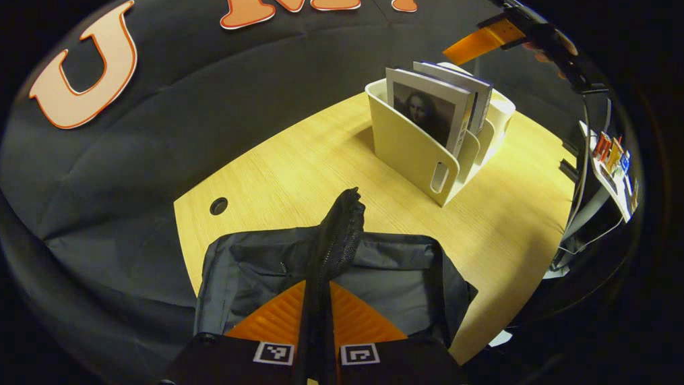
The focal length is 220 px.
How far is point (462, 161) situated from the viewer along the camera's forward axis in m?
0.41

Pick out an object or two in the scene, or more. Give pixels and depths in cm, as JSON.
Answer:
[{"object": "light wooden desk", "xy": [303, 164], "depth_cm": 55.7}, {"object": "soft black fabric schoolbag", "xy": [350, 277], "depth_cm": 31.7}]

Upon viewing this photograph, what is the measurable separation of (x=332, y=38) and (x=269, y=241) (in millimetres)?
619

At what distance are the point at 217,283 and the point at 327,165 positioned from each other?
39.6 centimetres

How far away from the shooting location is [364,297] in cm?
29.5

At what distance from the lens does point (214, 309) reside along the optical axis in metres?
0.26

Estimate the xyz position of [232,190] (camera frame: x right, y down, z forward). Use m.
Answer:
(-0.298, -0.009, 0.539)

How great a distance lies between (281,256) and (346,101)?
2.177 feet

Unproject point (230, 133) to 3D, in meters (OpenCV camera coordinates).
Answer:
(-0.315, -0.199, 0.538)

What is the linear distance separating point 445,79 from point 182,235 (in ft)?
2.51

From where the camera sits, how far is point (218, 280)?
295mm

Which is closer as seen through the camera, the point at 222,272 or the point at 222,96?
the point at 222,272

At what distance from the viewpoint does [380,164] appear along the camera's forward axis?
52.0 cm

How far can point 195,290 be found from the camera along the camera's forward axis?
0.36 meters

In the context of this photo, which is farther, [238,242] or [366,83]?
[366,83]

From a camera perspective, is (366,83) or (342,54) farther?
(366,83)

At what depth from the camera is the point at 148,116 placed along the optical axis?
312mm

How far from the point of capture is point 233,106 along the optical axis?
0.47 metres
